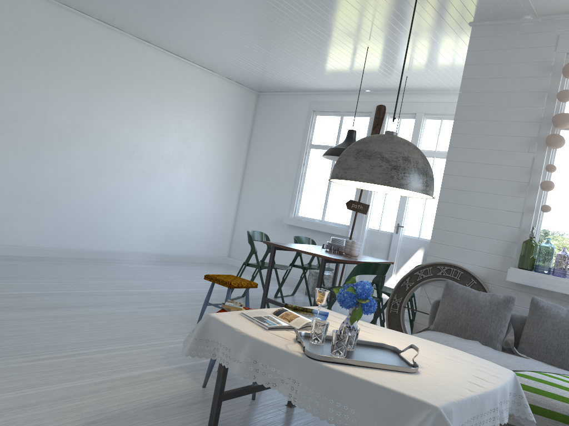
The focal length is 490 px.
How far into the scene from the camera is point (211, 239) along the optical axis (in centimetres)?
1001

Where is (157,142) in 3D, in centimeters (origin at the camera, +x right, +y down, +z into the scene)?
(-223, -140, 864)

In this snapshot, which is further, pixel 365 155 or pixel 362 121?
pixel 362 121

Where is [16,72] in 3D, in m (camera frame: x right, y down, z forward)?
(-3.66, -2.04, 6.73)

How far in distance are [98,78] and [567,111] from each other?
252 inches

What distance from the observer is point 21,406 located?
110 inches

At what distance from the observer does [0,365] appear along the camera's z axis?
3288mm

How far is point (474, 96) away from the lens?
16.9 ft

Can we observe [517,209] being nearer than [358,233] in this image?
Yes

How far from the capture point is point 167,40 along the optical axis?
787 cm

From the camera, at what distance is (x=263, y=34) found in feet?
22.2

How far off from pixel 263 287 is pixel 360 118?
13.0 feet

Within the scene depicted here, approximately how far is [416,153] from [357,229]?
599 cm

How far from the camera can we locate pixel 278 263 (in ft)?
31.5

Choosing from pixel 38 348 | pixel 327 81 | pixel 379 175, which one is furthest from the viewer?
pixel 327 81

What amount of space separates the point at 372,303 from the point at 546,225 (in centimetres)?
283

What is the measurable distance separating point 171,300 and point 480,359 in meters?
4.07

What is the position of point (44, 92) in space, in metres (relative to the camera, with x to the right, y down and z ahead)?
(-3.43, -1.86, 7.05)

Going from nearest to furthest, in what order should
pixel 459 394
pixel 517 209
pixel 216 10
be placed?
1. pixel 459 394
2. pixel 517 209
3. pixel 216 10

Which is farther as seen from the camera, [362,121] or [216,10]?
[362,121]

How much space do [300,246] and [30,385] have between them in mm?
3936

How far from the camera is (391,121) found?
8422 millimetres

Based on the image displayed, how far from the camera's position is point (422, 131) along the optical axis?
316 inches
